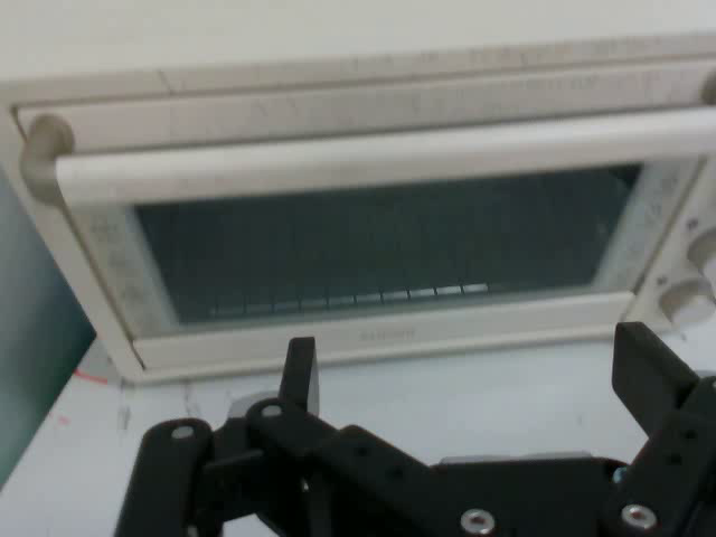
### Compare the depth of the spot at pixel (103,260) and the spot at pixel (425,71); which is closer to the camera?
The spot at pixel (425,71).

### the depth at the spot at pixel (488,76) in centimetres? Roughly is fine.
Roughly 35 cm.

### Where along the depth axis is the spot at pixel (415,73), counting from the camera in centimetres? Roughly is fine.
Roughly 34 cm.

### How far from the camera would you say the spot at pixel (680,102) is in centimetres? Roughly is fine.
Roughly 37 cm.

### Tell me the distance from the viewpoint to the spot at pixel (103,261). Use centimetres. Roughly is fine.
Roughly 41 cm.

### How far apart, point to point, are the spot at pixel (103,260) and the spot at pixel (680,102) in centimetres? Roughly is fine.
Roughly 34 cm.

